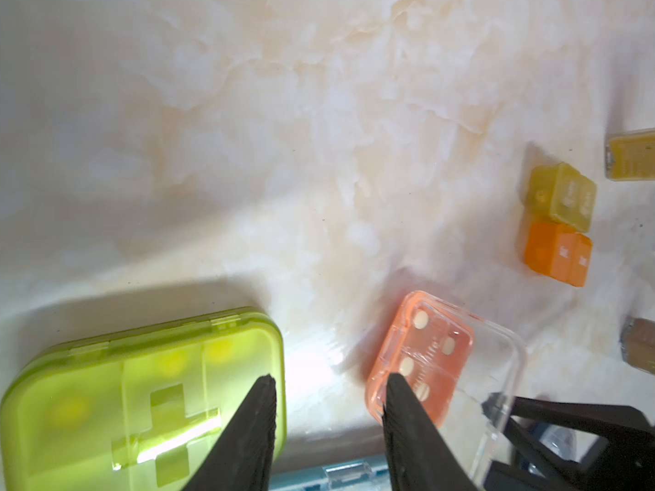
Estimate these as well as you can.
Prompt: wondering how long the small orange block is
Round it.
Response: It measures roughly 6 centimetres.

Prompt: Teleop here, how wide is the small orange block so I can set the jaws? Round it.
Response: About 4 centimetres.

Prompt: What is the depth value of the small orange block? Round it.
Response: That's 25 centimetres.

